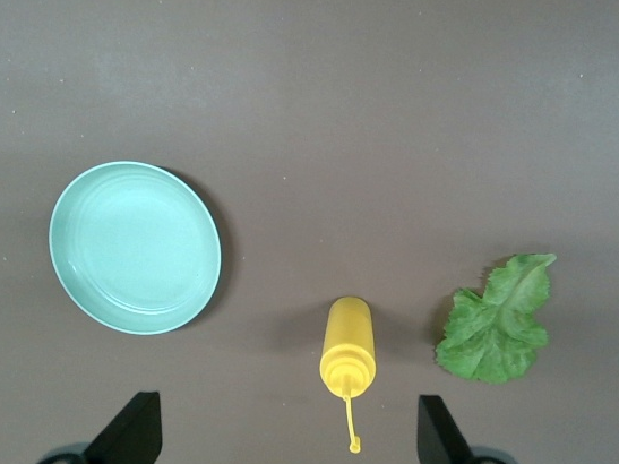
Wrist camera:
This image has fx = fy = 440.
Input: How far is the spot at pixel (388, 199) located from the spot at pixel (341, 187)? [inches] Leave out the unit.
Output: 2.1
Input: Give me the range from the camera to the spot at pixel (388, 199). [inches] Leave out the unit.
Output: 18.6
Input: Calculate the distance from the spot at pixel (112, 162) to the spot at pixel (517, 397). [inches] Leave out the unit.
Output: 21.3
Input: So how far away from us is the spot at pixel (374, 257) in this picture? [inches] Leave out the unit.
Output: 19.1
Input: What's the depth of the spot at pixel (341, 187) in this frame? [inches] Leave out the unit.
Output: 18.7
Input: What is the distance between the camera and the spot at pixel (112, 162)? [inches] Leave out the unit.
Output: 19.7
